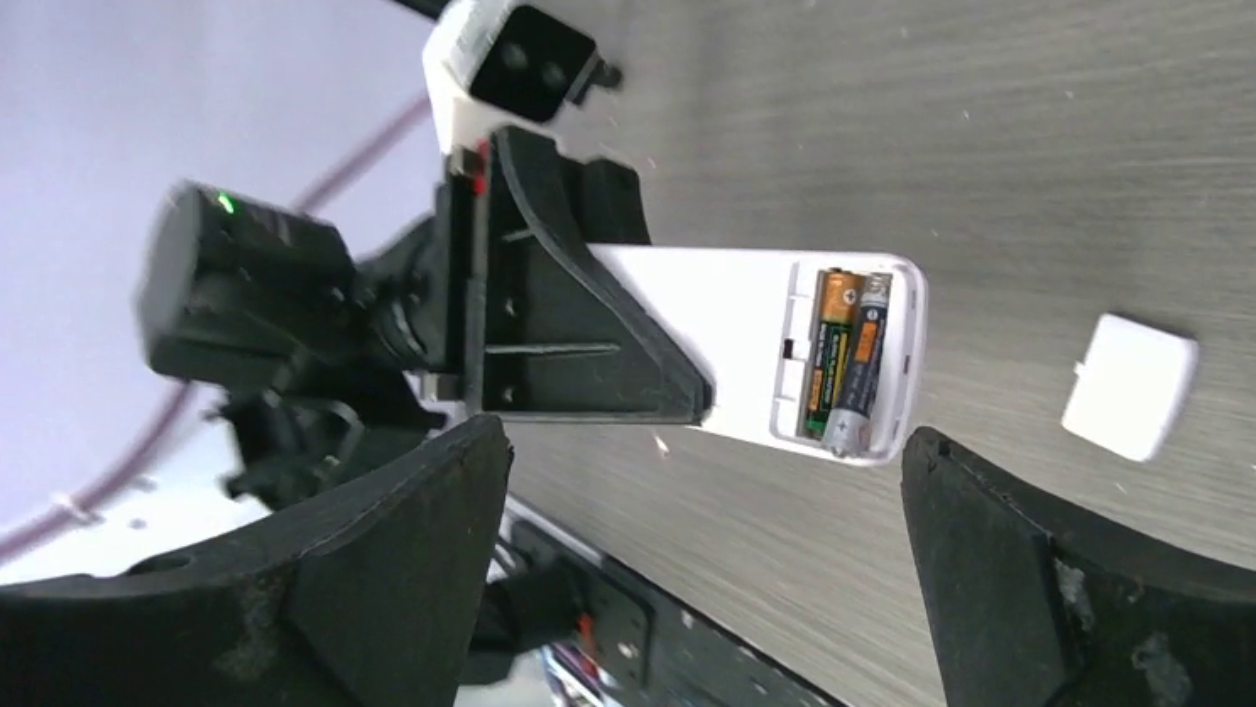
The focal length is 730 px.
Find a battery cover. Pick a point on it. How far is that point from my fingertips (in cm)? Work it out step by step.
Where the fingertips would meet: pixel (700, 440), depth ≈ 14.9 cm
Battery cover: pixel (1133, 388), depth ≈ 27.6 cm
Ahead = object depth − fingertip depth = 27.6 − 14.9 = 12.7 cm
Right of the fingertips ≈ 16.2 cm
Down from the fingertips ≈ -0.5 cm
Straight-line distance = √(ahead² + right² + down²) = √(12.7² + 16.2² + (-0.5)²) = 20.6 cm
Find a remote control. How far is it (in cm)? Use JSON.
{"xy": [707, 356], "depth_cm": 21.3}
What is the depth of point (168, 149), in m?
0.608
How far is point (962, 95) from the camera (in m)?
0.323
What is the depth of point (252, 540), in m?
0.085
